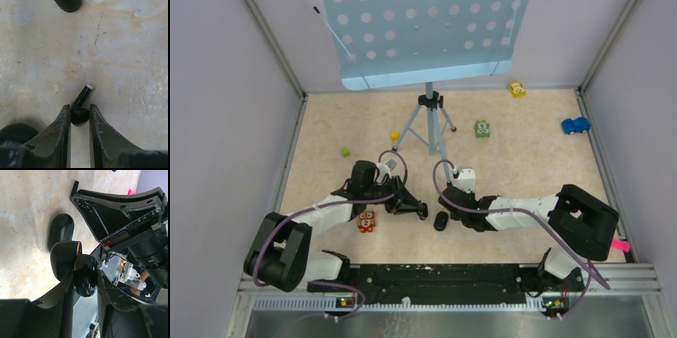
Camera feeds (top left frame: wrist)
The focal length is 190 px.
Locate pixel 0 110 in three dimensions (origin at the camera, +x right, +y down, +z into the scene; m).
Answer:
(-0.068, 0.022, 0.160)

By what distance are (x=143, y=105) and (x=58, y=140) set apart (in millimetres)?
87

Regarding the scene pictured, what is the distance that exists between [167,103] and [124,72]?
0.040 m

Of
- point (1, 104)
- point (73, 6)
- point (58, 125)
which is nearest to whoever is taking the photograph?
point (58, 125)

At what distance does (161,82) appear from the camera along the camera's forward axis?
14.4 cm

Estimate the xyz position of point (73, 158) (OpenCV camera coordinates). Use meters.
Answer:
(-0.008, 0.060, 0.159)

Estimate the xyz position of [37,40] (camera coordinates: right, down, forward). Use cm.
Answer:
(-3.6, -3.4, 15.0)

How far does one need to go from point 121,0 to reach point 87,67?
0.055 m

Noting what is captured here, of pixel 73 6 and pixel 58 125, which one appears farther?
pixel 73 6

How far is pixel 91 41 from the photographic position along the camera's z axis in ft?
0.480

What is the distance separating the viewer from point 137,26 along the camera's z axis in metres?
0.142

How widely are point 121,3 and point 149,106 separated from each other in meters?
0.079

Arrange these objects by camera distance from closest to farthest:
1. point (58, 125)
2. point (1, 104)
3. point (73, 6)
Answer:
point (58, 125), point (73, 6), point (1, 104)

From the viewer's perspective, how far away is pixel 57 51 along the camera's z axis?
0.492 feet

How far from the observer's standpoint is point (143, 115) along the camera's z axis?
0.488 ft

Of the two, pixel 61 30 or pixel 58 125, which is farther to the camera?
pixel 61 30

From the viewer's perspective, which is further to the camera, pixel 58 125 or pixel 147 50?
pixel 147 50

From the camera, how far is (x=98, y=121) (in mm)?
108

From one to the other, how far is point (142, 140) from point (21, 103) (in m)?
0.101

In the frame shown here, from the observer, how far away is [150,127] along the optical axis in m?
0.149

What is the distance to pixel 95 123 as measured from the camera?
10.4cm

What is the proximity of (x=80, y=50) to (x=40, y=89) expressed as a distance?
0.044 m

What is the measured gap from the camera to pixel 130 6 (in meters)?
0.141
